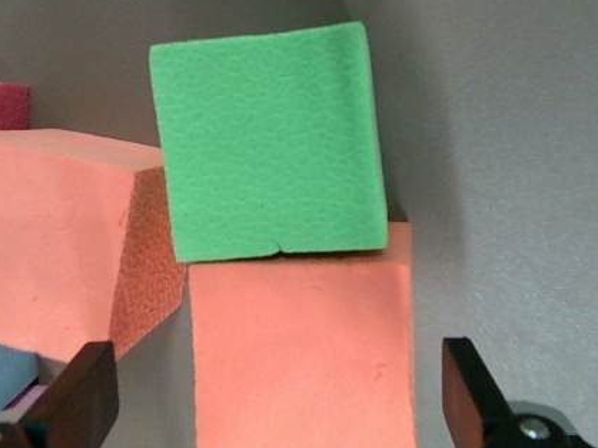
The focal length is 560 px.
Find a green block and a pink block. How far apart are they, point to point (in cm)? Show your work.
Green block: pixel (266, 119), depth ≈ 14.1 cm
Pink block: pixel (302, 341), depth ≈ 14.6 cm
Difference in the image plane ≈ 5.9 cm
Depth difference = 14.6 - 14.1 = 0.5 cm
Distance = √(difference in the image plane² + depth difference²) = √(5.9² + 0.5²) = 5.9 cm
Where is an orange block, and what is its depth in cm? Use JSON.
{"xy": [50, 249], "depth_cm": 15.1}
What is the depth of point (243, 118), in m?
0.142
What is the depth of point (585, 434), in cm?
19.6
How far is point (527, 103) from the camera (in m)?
0.193
